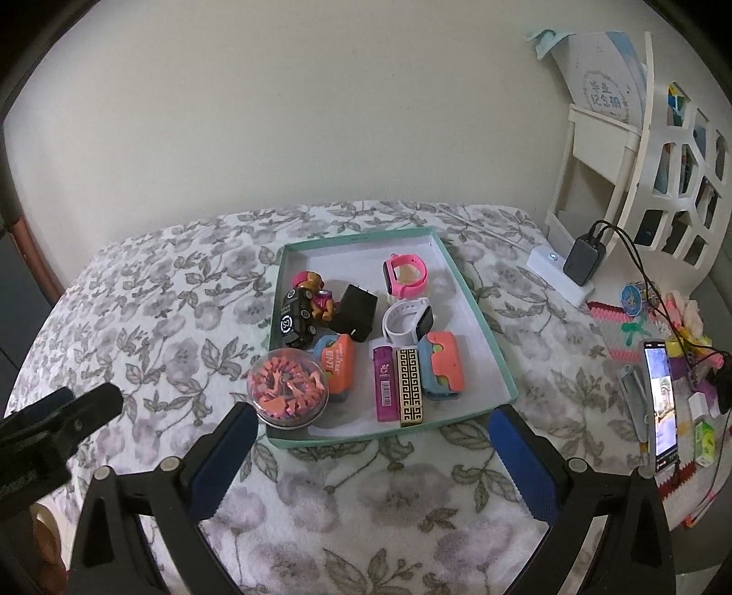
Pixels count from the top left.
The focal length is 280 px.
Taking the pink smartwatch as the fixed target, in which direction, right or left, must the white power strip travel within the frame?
Left.
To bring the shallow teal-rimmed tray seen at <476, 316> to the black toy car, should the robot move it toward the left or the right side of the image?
Left.
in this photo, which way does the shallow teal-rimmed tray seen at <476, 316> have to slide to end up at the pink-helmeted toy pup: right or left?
Left.
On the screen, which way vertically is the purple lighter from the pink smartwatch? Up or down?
Down.
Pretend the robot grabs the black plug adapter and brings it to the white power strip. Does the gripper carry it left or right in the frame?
Right.
